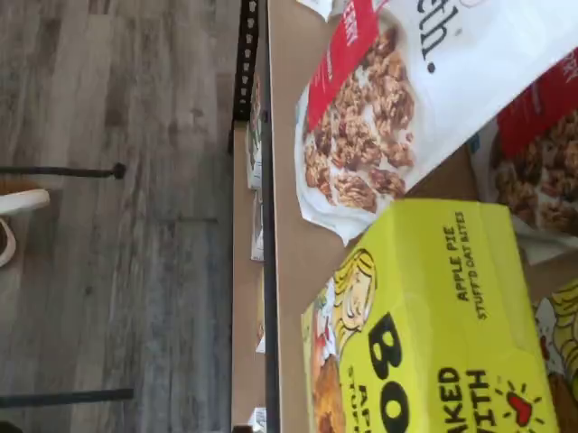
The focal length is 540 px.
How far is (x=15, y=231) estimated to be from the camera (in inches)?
42.68

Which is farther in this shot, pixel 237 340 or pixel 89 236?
pixel 89 236

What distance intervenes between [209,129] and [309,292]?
3.221ft

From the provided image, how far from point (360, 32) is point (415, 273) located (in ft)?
0.525

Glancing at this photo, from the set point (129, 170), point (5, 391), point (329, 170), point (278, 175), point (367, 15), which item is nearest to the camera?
point (367, 15)

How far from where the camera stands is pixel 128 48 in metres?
1.337

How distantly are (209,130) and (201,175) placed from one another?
0.409ft

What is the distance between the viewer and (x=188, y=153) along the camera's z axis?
4.026 feet

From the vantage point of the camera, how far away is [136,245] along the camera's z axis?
3.638 ft

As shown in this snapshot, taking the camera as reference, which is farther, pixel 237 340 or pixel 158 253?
pixel 158 253

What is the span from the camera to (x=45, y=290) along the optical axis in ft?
3.414

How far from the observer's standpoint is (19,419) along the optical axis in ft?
3.075

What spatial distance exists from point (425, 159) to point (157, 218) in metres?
0.948

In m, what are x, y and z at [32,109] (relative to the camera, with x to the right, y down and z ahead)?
(-0.587, -0.259, 1.216)

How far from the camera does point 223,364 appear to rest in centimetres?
103.1

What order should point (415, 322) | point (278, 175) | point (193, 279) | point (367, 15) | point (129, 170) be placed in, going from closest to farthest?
point (415, 322)
point (367, 15)
point (278, 175)
point (193, 279)
point (129, 170)

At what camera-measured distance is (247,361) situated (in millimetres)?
974

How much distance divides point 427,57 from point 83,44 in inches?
50.00

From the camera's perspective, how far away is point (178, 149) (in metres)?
1.228

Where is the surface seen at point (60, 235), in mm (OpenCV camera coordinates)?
(-473, 19, 1094)

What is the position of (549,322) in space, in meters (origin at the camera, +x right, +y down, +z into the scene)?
(0.130, 0.050, 0.283)

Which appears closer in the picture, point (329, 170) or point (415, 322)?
point (415, 322)

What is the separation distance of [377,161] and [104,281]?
894 mm
